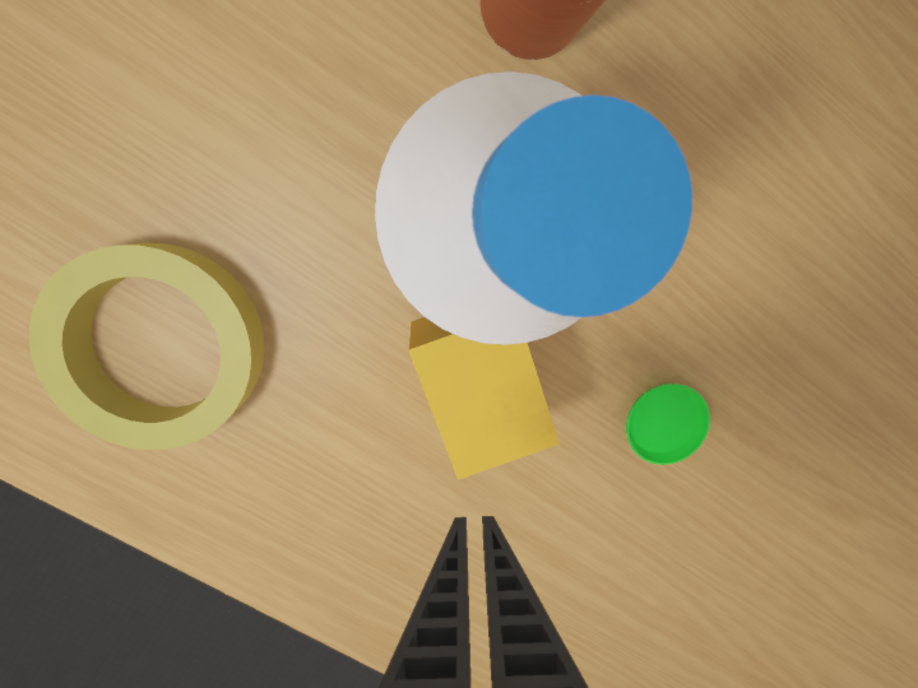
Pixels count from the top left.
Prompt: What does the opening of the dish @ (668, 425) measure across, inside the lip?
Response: 5 cm

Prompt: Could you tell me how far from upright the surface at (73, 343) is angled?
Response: 0°

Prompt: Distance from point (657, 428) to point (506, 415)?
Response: 13 cm

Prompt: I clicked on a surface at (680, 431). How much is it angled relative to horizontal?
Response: 0°

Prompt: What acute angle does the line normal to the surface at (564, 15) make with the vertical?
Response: 90°

